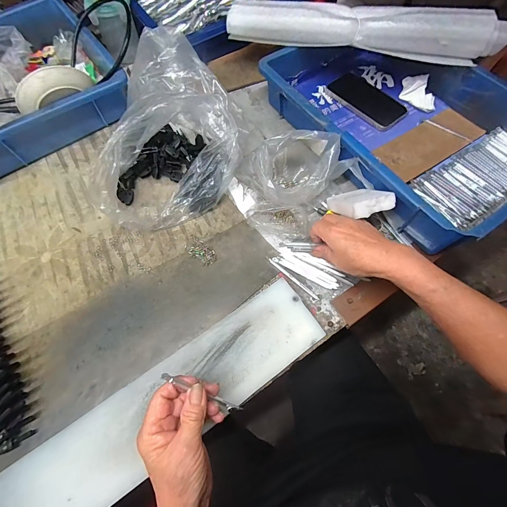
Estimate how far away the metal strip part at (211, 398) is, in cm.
27.9
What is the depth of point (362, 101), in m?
0.519
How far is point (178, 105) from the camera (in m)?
0.361
